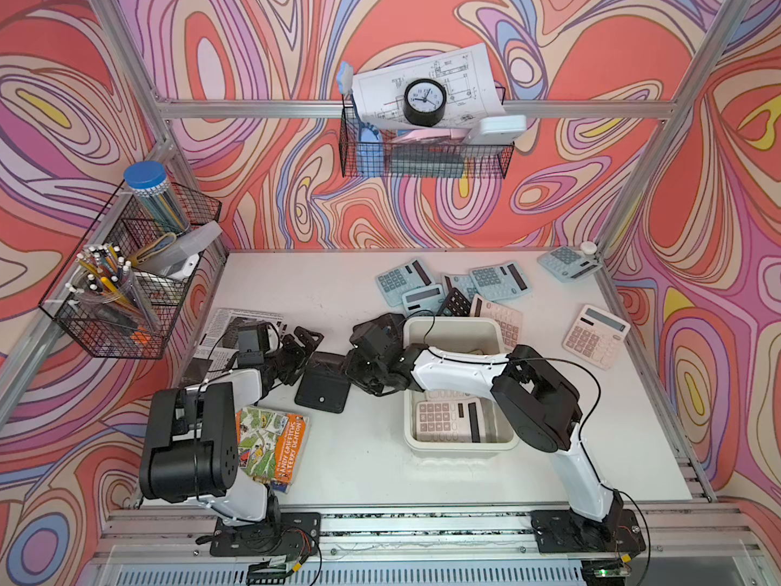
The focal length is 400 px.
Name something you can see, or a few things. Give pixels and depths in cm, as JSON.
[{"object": "blue lid pencil jar", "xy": [148, 178], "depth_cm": 70.1}, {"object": "blue calculator far corner", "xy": [564, 262], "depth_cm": 117.0}, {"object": "black calculator under pile", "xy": [458, 303], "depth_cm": 102.4}, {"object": "blue calculator", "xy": [493, 281], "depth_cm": 111.4}, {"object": "blue calculator", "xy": [395, 282], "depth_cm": 113.1}, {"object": "white box in basket", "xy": [506, 127], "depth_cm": 72.1}]
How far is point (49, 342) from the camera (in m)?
0.61
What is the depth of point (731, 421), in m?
0.79
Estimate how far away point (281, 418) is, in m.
0.83
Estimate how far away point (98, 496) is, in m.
0.75
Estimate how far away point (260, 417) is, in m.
0.83
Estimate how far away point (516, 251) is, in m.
1.25
